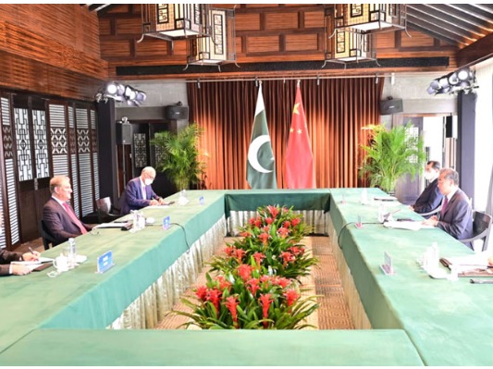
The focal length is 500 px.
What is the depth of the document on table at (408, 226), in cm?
389.1
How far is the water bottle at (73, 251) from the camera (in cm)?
284.0
